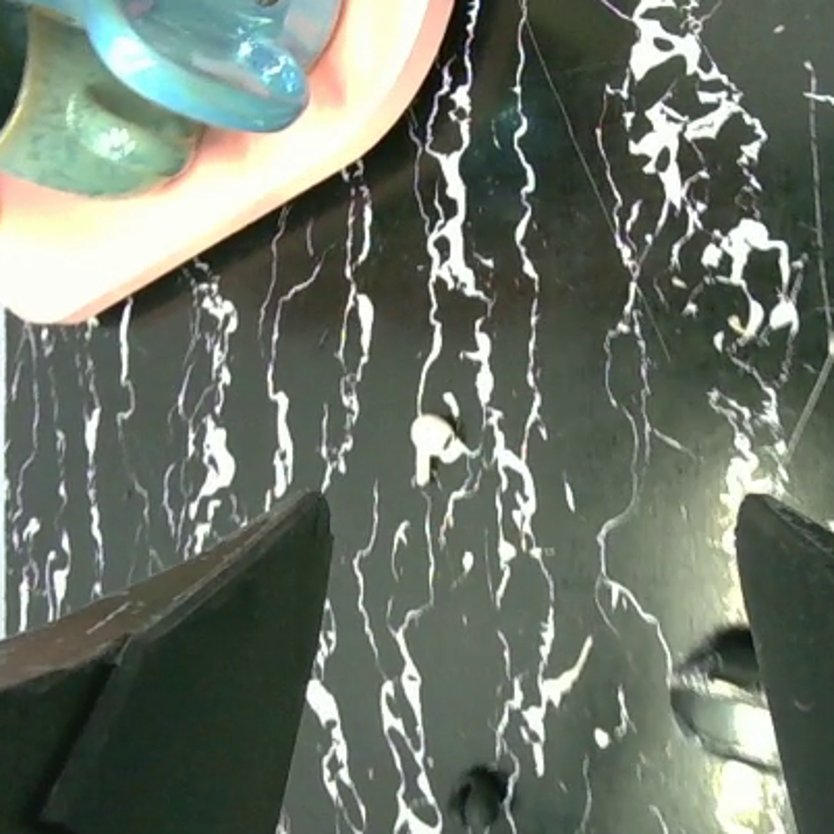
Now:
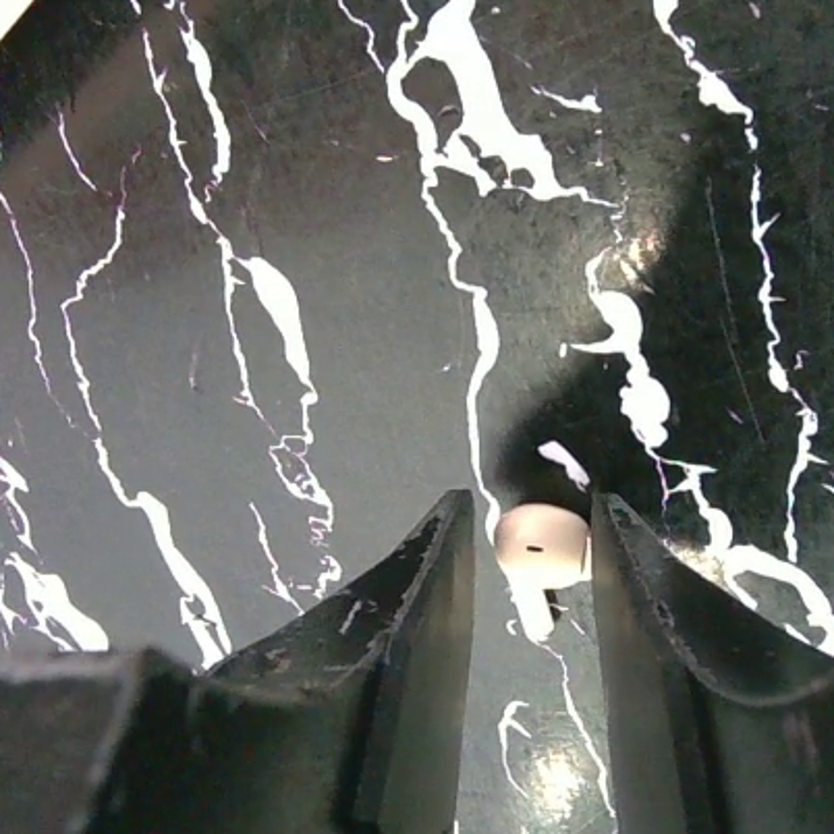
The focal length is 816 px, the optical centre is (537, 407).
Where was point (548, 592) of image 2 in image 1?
[432, 465]
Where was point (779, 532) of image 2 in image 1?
[520, 447]
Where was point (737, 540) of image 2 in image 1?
[505, 448]
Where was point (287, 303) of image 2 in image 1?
[369, 316]
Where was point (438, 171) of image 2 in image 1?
[436, 276]
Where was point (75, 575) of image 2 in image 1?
[233, 431]
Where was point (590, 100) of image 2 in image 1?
[490, 262]
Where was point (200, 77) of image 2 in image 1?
[366, 222]
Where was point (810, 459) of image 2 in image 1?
[535, 415]
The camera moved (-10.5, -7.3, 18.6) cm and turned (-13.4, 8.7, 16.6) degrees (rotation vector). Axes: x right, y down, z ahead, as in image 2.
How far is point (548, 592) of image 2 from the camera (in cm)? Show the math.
Match in image 1: (432, 465)
Lens distortion: small
With the camera's turn undone = (432, 465) rotated by (13.4, -8.7, -16.6) degrees = (297, 321)
Shift in y = 321 - 592 = -271 px
Pixels from centre = 321 - 407 = -86 px
Depth = (focal length * move down - pixels from centre * move ahead) / shift = (816 * (-7.3) - (-86) * 18.6) / (-271) = (-5956.8 - (-1599.6)) / (-271) = -4357.2 / (-271) = 16.1 cm
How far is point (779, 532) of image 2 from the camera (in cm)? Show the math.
Match in image 1: (520, 447)
Lens distortion: small
With the camera's turn undone = (520, 447) rotated by (13.4, -8.7, -16.6) degrees = (379, 278)
Shift in x = 379 - 779 = -400 px
Pixels from centre = 379 - 537 = -158 px
Depth = (focal length * move right - pixels from centre * move ahead) / shift = (816 * (-10.5) - (-158) * 18.6) / (-400) = (-8568 - (-2938.8)) / (-400) = -5629.2 / (-400) = 14.1 cm
